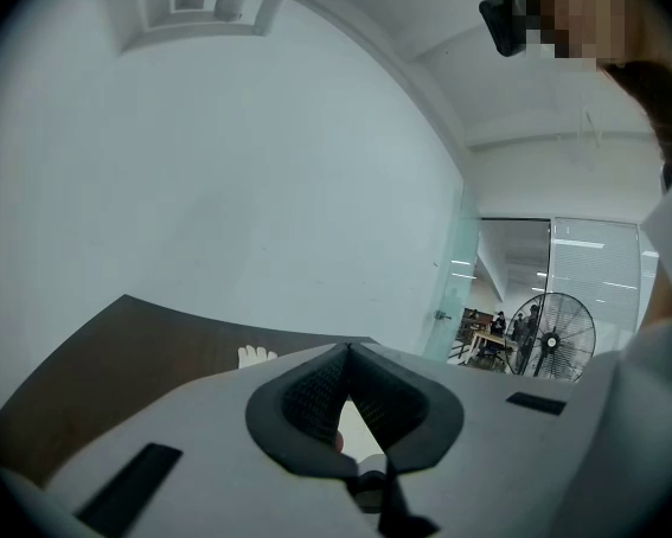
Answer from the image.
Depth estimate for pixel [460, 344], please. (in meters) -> 3.741 m
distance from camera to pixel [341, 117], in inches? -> 32.0 in
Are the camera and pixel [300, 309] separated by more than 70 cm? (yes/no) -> Yes
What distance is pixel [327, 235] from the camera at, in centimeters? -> 88.2 cm
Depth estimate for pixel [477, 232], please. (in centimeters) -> 209.3 cm
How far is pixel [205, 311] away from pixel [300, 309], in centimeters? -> 41.2 cm
